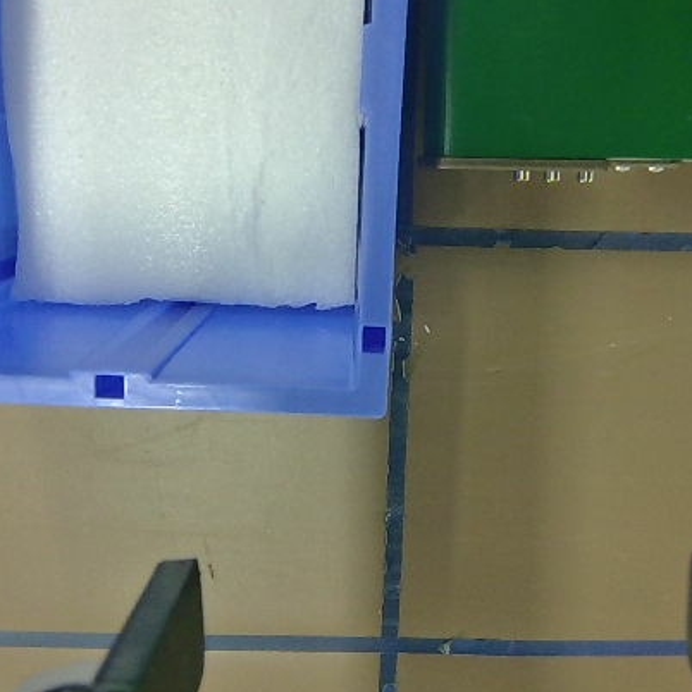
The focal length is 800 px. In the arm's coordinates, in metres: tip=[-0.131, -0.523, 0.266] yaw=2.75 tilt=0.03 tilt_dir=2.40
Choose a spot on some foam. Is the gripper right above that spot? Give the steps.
Foam: at (183, 9)
Where the gripper would land: (387, 332)
Error right in the image ≈ -0.094 m
Error up in the image ≈ 0.161 m
Image right, in the arm's axes = (cos(yaw), sin(yaw)) = (cos(2.75), sin(2.75)) = (-0.924, 0.382)
Image up, in the arm's axes = (-sin(yaw), cos(yaw)) = (-0.382, -0.924)
Move = error right · image right + error up · image up = -0.094 · (-0.924, 0.382) + 0.161 · (-0.382, -0.924) = (0.025, -0.185) m
Goal = tip + move = (-0.131, -0.523) + (0.025, -0.185) = (-0.106, -0.708) m
Length of the move = √(0.025² + (-0.185)²) = 0.187 m
Lined up (within 0.02 m)? 0.187 ≥ 0.02, so no
